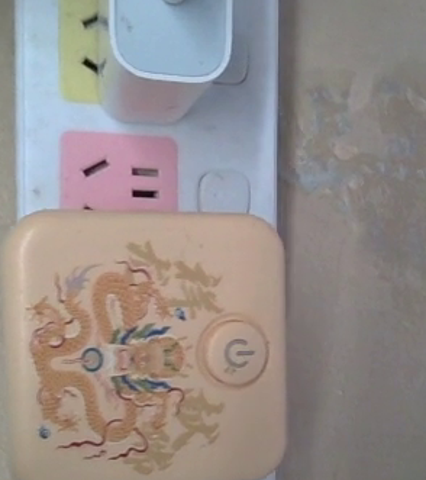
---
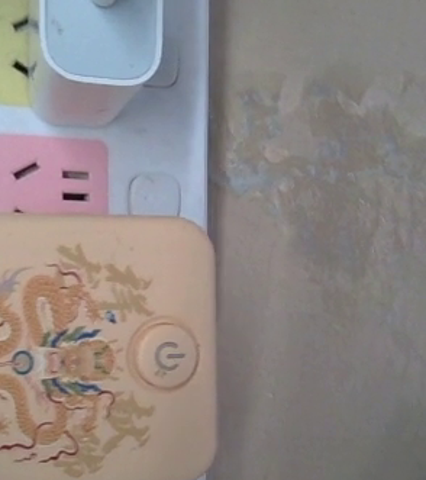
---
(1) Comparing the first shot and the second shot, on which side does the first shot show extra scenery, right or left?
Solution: Left
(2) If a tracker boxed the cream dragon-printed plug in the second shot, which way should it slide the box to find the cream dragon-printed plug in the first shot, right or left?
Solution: Right
